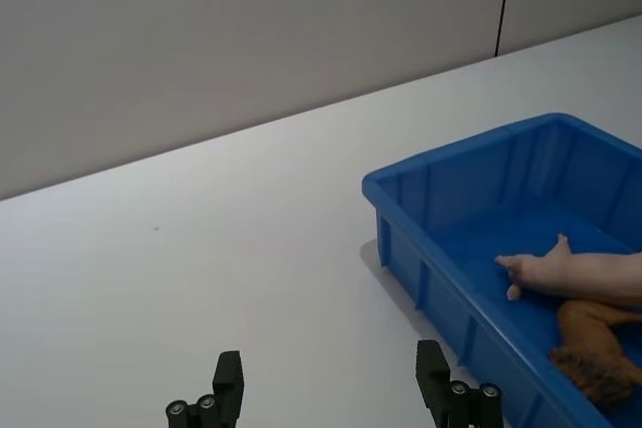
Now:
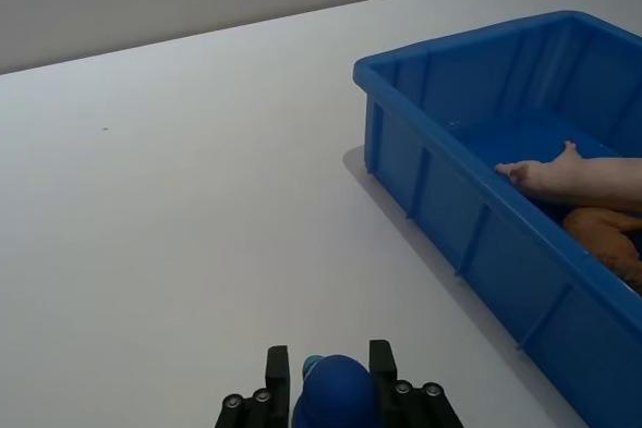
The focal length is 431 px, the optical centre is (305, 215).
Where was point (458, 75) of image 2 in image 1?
[457, 178]
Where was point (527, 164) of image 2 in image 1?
[521, 259]
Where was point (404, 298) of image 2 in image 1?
[413, 387]
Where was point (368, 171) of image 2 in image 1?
[382, 264]
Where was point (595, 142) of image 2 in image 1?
[593, 227]
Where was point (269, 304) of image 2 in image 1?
[295, 393]
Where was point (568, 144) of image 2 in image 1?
[561, 237]
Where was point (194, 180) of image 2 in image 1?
[230, 275]
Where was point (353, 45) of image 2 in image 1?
[369, 134]
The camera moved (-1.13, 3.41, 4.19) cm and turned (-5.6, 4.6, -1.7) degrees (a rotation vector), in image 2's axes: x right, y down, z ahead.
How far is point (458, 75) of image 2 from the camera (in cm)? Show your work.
In image 1: (457, 178)
Lens distortion: small
Without the rotation = (457, 178) rotated by (5.6, -4.6, 1.7) degrees = (422, 141)
Disparity in y = 141 - 75 = 66 px
Pixels from centre = 141 - 215 = -74 px
Depth = (focal length * move down - pixels from centre * move ahead) / disparity = (431 * 3.41 - (-74) * 4.19) / 66 = (1469.71 - (-310.06)) / 66 = 1779.77 / 66 = 27.0 cm
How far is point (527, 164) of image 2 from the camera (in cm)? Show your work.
In image 1: (521, 259)
Lens distortion: small
Without the rotation = (521, 259) rotated by (5.6, -4.6, 1.7) degrees = (477, 222)
Disparity in y = 222 - 164 = 58 px
Pixels from centre = 222 - 215 = 7 px
Depth = (focal length * move down - pixels from centre * move ahead) / disparity = (431 * 3.41 - 7 * 4.19) / 58 = (1469.71 - 29.33) / 58 = 1440.38 / 58 = 24.8 cm
